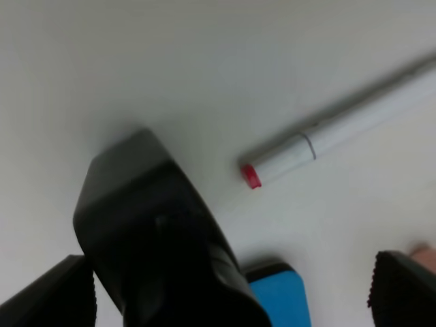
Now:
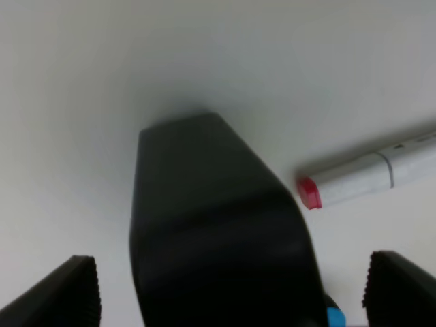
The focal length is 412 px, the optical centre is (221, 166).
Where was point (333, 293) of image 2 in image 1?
[292, 262]
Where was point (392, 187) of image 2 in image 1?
[314, 158]
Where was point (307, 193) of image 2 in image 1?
[248, 176]
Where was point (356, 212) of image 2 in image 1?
[295, 186]
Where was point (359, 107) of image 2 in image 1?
[277, 100]
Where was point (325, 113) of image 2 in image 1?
[250, 109]
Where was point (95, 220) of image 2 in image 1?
hidden
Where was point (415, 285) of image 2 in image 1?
on the gripper
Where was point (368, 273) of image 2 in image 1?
on the gripper
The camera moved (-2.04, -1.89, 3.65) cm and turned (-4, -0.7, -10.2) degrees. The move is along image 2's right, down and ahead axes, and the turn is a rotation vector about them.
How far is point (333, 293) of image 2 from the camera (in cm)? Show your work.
Match in image 1: (292, 262)
Lens distortion: small
Without the rotation = (292, 262) rotated by (4, 0.7, 10.2) degrees = (281, 244)
Shift in x = 281 - 333 = -52 px
Pixels from centre = 281 - 221 = 60 px
Depth = (focal length × move right - pixels from centre × move ahead) / shift = (412 × (-2.04) - 60 × 3.65) / (-52) = (-840.48 - 219) / (-52) = -1059.48 / (-52) = 20.4 cm
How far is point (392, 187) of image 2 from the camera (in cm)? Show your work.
Match in image 1: (314, 158)
Lens distortion: small
Without the rotation = (314, 158) rotated by (4, 0.7, 10.2) degrees = (322, 146)
Shift in x = 322 - 392 = -70 px
Pixels from centre = 322 - 221 = 101 px
Depth = (focal length × move right - pixels from centre × move ahead) / shift = (412 × (-2.04) - 101 × 3.65) / (-70) = (-840.48 - 368.65) / (-70) = -1209.13 / (-70) = 17.3 cm
